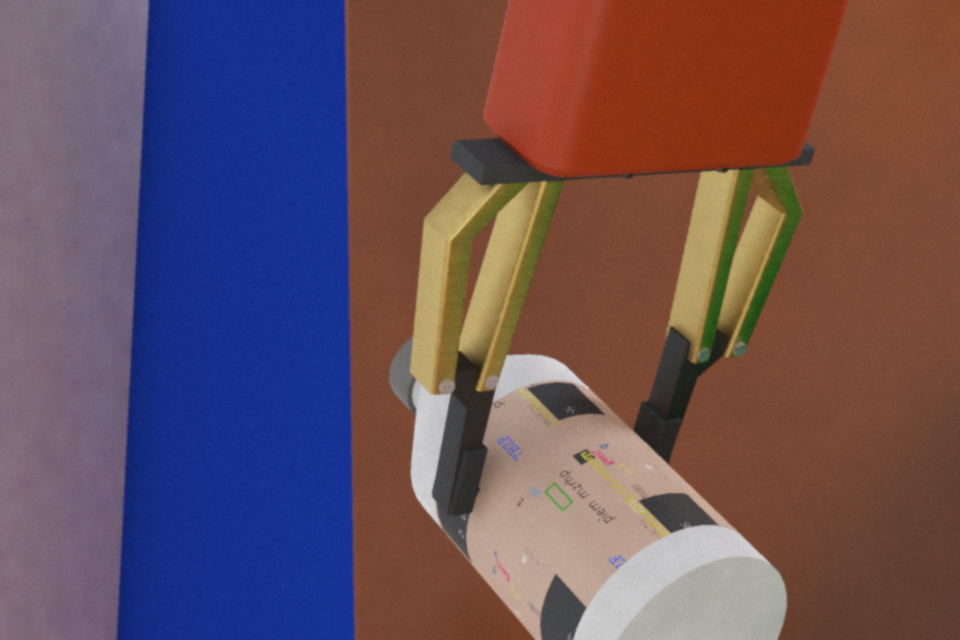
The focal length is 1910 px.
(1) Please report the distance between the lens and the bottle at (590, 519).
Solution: Looking through the camera, the bottle at (590, 519) is about 21.6 inches away.
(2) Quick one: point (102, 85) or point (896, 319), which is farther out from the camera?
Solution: Between point (102, 85) and point (896, 319), the one that lies farther from the camera is point (102, 85).
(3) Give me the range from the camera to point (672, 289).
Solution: The distance between the camera and point (672, 289) comes out to 31.7 inches.
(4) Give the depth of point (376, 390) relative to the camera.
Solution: Measured from the camera, point (376, 390) is 31.1 inches away.
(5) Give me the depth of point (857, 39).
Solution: Point (857, 39) lies at roughly 34.0 inches from the camera.
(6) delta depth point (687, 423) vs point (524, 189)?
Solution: Along the optical axis, point (687, 423) is offset behind point (524, 189) by 9.6 inches.
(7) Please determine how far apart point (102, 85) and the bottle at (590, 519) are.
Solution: Measured point to point, point (102, 85) and the bottle at (590, 519) are 45.9 inches apart.
